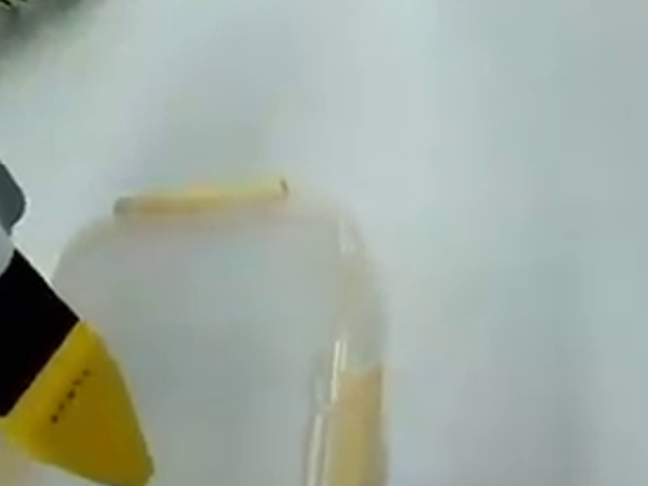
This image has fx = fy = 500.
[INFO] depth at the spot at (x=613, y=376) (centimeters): 16.8
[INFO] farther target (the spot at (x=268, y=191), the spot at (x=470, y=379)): spot at (x=268, y=191)
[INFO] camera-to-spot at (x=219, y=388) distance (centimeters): 20.0
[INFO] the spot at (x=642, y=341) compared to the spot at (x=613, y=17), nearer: spot at (x=642, y=341)
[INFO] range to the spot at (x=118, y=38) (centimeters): 37.0
